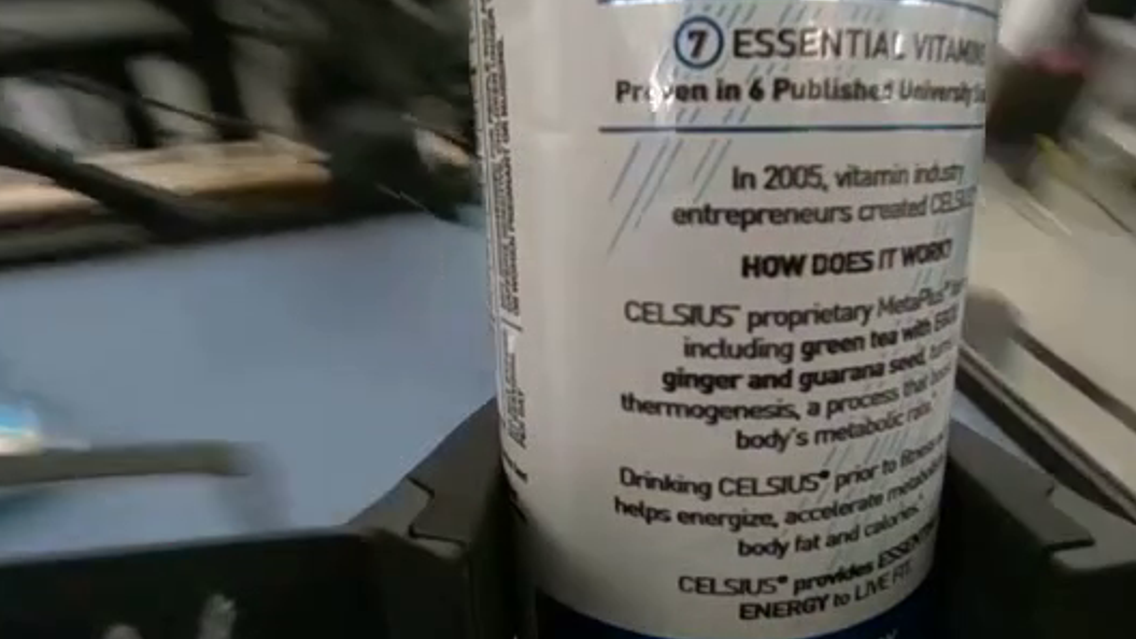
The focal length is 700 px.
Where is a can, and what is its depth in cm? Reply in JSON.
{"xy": [730, 65], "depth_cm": 5.9}
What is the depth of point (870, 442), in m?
0.069
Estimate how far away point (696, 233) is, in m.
0.062
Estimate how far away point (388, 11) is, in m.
0.437
